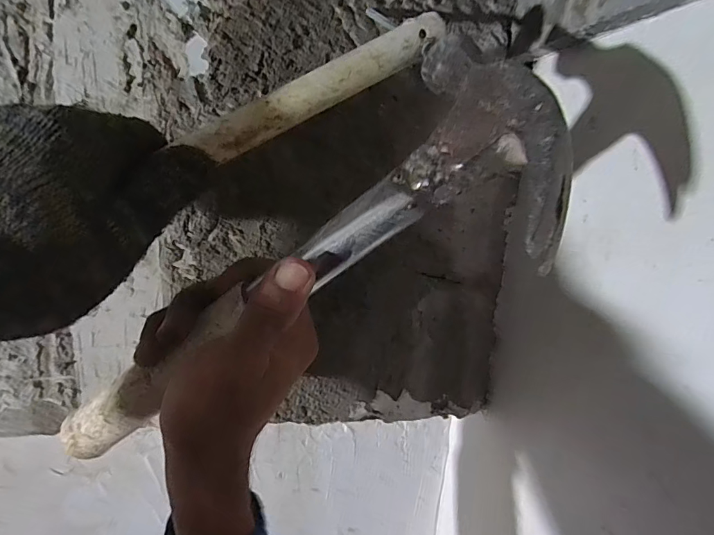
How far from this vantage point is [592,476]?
26.2 cm

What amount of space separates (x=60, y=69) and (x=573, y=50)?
0.316 m

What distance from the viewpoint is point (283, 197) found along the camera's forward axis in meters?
0.305

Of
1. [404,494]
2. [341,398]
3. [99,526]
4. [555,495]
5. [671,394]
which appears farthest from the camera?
[404,494]

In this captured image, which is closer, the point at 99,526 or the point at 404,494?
the point at 99,526

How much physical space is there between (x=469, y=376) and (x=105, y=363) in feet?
0.902

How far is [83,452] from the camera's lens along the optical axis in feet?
0.865

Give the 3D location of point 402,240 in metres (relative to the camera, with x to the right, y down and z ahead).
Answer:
(0.033, -0.020, 0.323)

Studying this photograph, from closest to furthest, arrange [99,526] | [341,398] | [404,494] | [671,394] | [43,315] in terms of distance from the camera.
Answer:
[43,315]
[671,394]
[341,398]
[99,526]
[404,494]

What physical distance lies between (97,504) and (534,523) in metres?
0.358

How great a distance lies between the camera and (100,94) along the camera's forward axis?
0.863 ft

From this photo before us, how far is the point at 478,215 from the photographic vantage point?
0.332 metres

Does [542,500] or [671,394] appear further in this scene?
[542,500]

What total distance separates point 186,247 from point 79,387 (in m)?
0.123

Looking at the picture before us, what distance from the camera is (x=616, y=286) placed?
24.7cm

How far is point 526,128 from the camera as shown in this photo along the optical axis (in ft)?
0.574

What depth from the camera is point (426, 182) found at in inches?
7.81

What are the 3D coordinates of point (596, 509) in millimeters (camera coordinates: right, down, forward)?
(136, 138, 257)

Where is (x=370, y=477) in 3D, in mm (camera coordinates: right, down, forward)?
(13, 205, 431)

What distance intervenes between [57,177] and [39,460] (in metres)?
0.309

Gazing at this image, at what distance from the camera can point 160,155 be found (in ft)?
0.674

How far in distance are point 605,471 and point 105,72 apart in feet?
1.225
